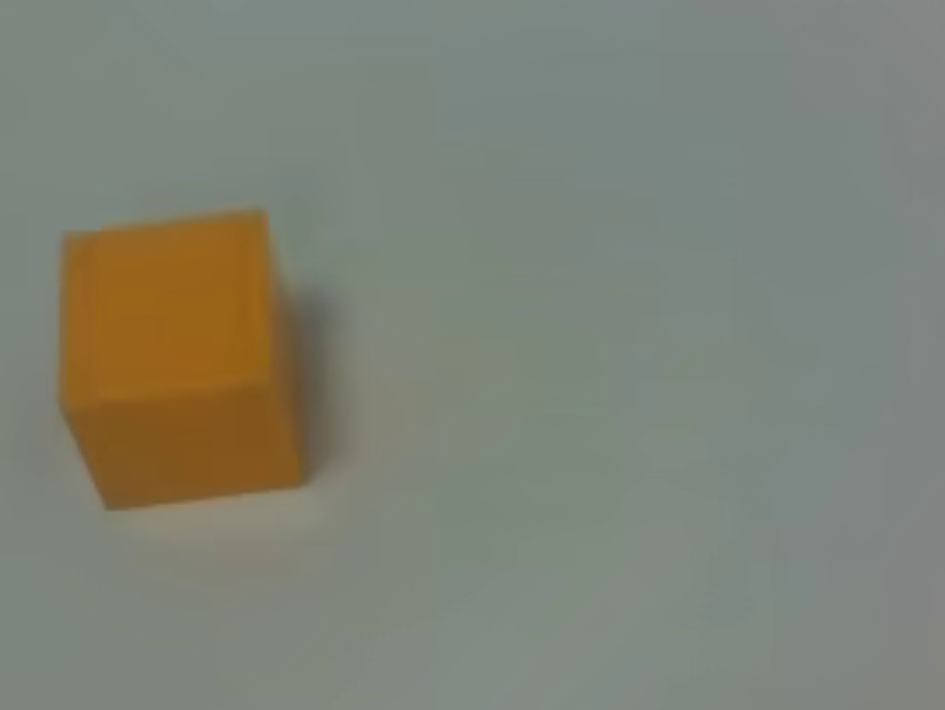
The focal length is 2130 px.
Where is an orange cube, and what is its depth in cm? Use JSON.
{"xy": [180, 389], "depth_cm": 32.9}
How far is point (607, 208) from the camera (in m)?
0.384
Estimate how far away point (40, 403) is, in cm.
37.5
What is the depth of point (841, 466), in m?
0.345
